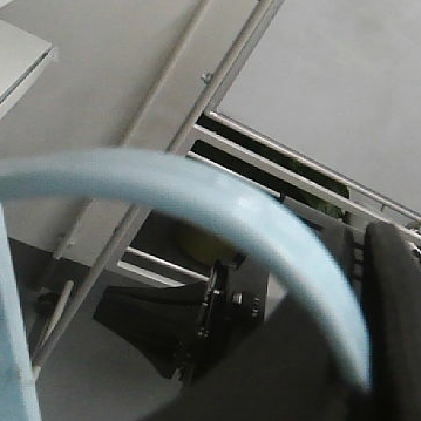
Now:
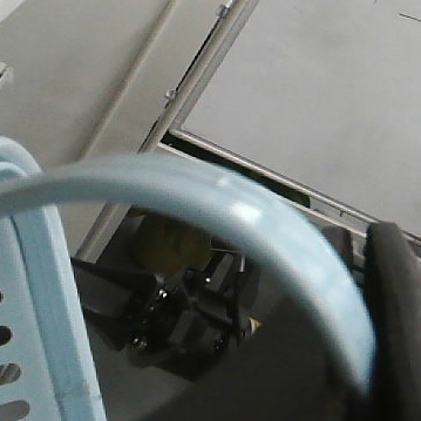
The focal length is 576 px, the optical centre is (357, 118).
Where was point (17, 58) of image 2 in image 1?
[61, 38]
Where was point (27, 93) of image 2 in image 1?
[73, 74]
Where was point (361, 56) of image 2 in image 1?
[398, 42]
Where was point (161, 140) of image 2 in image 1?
[196, 122]
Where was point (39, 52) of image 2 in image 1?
[84, 34]
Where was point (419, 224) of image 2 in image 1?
out of view
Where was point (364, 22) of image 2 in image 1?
[401, 6]
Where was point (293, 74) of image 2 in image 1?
[328, 58]
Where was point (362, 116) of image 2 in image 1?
[398, 103]
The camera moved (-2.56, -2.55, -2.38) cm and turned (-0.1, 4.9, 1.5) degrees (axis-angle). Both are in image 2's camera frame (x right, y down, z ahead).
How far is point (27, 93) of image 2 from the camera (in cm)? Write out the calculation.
Same point in image 1: (73, 74)
Lens distortion: too large to triangulate
Estimated depth ≈ 116.0 cm
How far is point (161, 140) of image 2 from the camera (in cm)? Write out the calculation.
Same point in image 1: (196, 122)
Lens distortion: small
With the camera's turn undone = (196, 122) rotated by (0.1, -4.9, -1.5) degrees = (142, 126)
Disparity in x = 142 - 161 = -19 px
Pixels from centre = 142 - 357 = -215 px
Depth = (focal length * move right - pixels from centre * move ahead) / disparity = (576 * (-2.56) - (-215) * (-2.38)) / (-19) = (-1474.56 - 511.7) / (-19) = -1986.26 / (-19) = 104.5 cm
